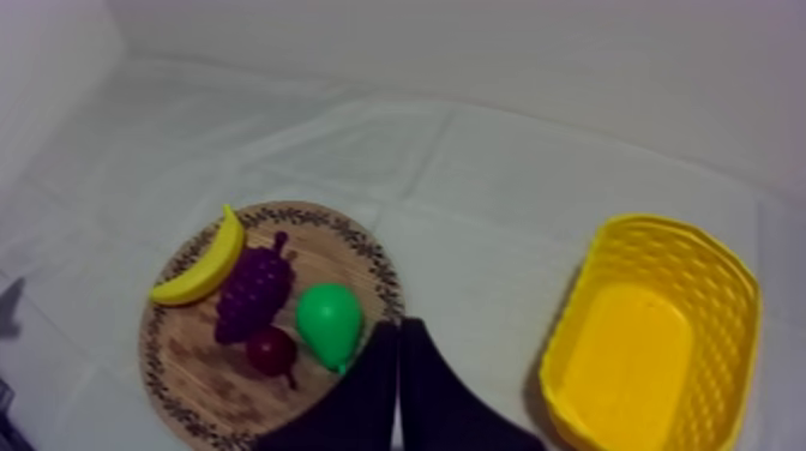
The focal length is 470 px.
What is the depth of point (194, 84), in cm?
73.0
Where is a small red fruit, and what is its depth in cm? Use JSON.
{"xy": [270, 349], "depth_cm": 41.3}
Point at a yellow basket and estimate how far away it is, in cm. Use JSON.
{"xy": [708, 270], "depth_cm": 40.0}
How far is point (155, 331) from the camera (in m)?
0.47
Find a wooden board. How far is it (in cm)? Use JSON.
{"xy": [198, 367], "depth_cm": 44.6}
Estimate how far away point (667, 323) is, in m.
0.44
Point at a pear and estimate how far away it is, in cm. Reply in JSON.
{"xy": [328, 320], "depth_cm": 41.3}
